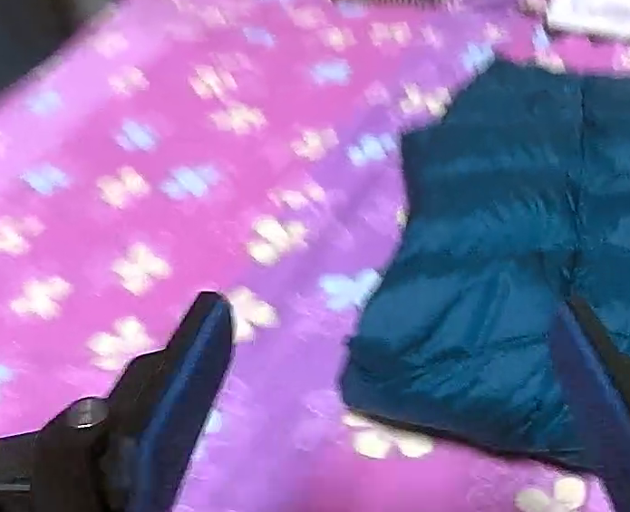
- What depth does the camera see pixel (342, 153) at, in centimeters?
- Approx. 43.0 cm
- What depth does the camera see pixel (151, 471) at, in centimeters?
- Approx. 7.6 cm
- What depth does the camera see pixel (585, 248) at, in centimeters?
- Approx. 24.2 cm
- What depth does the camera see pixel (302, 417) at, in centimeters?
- Approx. 27.4 cm
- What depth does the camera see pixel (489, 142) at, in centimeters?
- Approx. 29.0 cm
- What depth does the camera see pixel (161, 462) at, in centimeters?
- Approx. 7.9 cm
